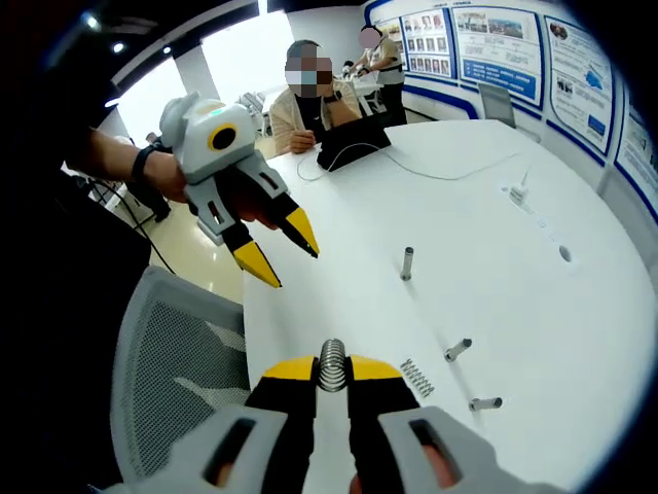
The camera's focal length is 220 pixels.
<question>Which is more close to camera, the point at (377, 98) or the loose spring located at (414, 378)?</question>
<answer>The loose spring located at (414, 378), by the look of it.</answer>
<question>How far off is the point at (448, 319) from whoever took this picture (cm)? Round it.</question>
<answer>Estimated at 24 centimeters.</answer>
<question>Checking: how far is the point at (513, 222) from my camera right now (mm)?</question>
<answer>Roughly 311 millimeters.</answer>
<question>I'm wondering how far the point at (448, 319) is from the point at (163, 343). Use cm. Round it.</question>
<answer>37 centimeters or so.</answer>
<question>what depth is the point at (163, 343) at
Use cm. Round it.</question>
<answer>It's roughly 19 centimeters from the lens.</answer>
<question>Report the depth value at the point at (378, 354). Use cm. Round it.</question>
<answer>It's 24 centimeters away.</answer>
